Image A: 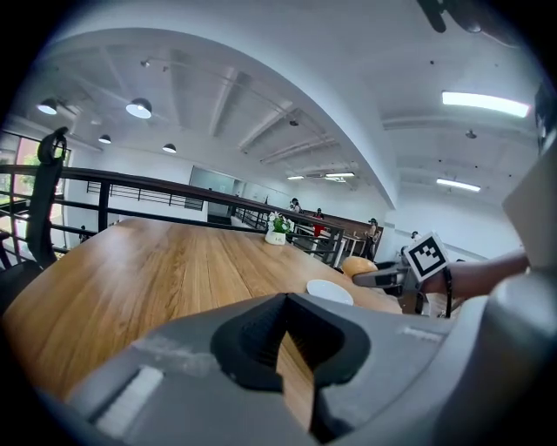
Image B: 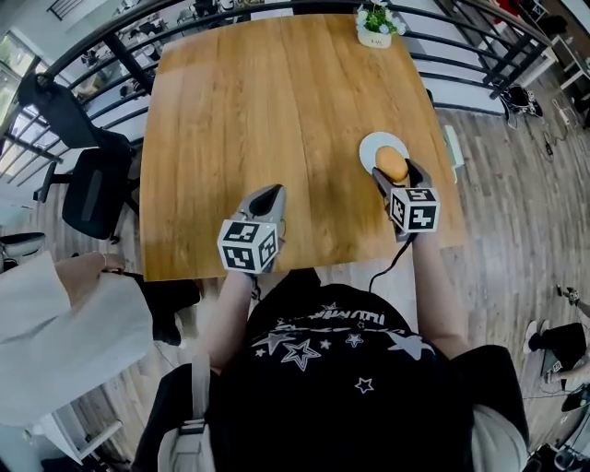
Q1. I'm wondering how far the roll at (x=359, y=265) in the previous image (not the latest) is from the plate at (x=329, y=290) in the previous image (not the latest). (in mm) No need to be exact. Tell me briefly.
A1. Just about 183 millimetres.

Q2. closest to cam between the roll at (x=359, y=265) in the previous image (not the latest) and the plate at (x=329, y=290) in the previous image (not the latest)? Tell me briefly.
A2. It looks like the roll is nearer.

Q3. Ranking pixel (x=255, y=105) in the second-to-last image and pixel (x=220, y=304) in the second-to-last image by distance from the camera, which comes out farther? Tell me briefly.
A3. Pixel (x=255, y=105) in the second-to-last image is deeper.

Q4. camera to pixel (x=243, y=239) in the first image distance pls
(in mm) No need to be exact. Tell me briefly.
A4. Roughly 707 millimetres from the viewpoint.

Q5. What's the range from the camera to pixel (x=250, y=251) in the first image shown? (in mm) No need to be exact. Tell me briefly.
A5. Around 573 millimetres.

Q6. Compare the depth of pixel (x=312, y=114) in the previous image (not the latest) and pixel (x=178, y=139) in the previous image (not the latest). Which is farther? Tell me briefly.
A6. Looks like pixel (x=178, y=139) in the previous image (not the latest).

